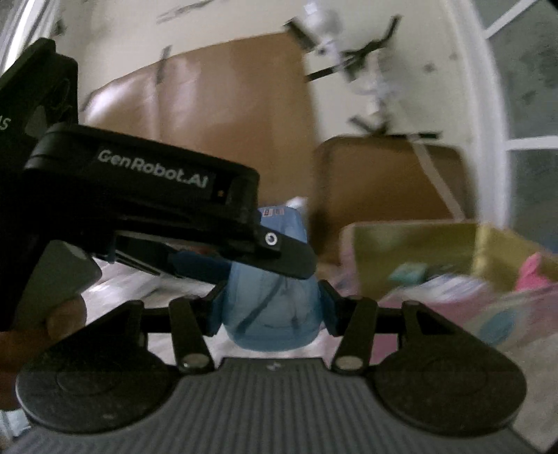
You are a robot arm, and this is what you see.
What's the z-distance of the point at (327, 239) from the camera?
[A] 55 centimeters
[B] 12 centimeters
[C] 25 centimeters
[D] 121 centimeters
A
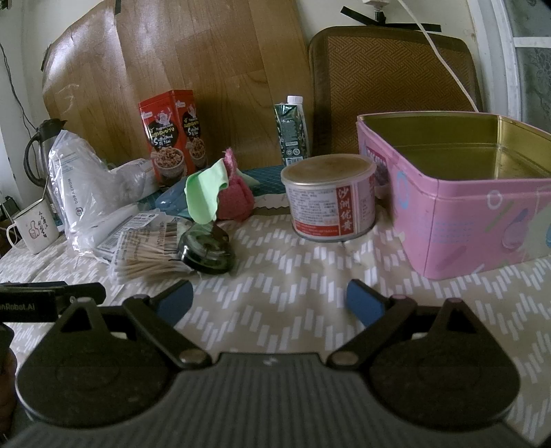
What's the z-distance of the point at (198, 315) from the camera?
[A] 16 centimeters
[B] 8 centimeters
A
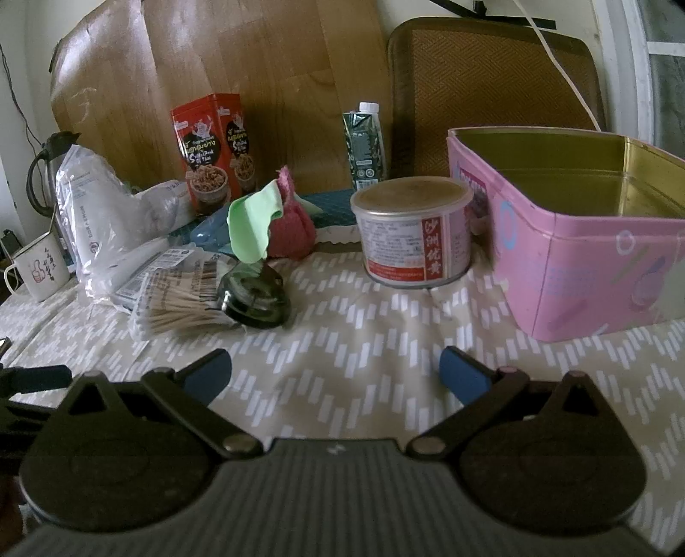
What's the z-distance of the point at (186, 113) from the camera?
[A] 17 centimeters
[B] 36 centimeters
B
